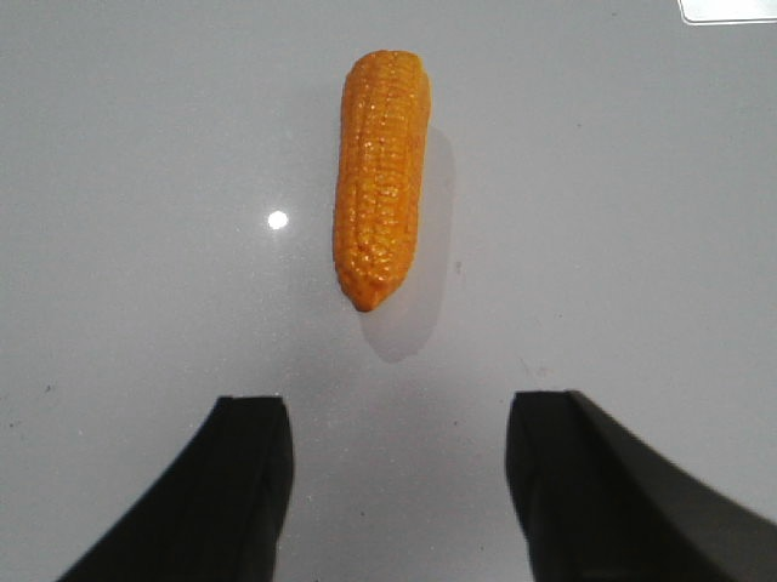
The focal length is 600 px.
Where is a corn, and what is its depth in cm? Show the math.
Position in the image: (386, 93)
Edge pixels: (338, 178), (420, 183)
Apparent span = √((420 − 338)² + (183 − 178)²) = 82 px
Physical span ≈ 3.8 cm
Distance from the camera = focal length × physical span / apparent span = 600 × 3.8 / 82 = 27.8 cm
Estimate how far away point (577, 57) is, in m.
0.343
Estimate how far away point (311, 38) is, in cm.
36.5
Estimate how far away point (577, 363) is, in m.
0.269
